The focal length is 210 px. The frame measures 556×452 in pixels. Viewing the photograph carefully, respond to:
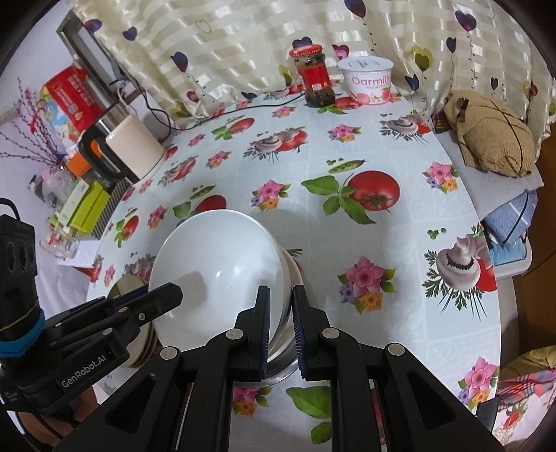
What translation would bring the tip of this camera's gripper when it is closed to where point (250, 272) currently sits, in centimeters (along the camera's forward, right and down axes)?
(3.8, -2.2, -0.8)

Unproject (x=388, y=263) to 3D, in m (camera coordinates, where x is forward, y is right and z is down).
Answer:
(0.196, 0.113, 0.027)

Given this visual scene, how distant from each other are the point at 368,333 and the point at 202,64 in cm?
61.3

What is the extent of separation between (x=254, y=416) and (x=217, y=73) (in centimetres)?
66.0

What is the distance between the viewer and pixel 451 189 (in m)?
0.199

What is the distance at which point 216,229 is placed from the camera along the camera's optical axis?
159 millimetres

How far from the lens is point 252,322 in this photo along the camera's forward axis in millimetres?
87

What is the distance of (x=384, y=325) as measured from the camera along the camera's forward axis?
0.169m

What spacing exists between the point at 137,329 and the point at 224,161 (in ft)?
1.130

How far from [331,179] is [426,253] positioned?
0.507 feet

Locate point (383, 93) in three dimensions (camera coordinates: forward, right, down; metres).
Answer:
(0.310, 0.207, -0.279)

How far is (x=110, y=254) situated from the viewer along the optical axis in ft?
1.307

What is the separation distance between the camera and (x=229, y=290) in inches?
6.75

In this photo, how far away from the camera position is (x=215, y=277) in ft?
0.567

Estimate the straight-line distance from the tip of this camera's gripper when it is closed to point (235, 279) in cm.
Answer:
5.6

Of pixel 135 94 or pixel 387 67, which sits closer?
pixel 387 67

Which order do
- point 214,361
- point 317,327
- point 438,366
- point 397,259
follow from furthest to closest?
point 397,259, point 438,366, point 317,327, point 214,361

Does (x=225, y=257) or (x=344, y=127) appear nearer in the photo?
(x=225, y=257)

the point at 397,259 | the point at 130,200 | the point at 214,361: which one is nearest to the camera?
the point at 214,361

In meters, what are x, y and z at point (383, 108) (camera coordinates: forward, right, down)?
(0.324, 0.206, -0.248)

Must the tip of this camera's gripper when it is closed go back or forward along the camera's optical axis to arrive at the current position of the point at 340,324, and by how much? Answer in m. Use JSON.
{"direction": "forward", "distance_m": 0.056}

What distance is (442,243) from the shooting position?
0.181 meters

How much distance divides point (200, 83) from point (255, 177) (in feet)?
1.219

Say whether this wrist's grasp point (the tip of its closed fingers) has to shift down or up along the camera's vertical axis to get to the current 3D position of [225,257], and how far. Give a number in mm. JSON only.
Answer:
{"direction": "up", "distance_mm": 20}

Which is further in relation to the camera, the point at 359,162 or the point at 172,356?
the point at 359,162

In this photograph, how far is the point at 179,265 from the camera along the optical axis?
0.162 metres

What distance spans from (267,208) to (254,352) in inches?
9.08
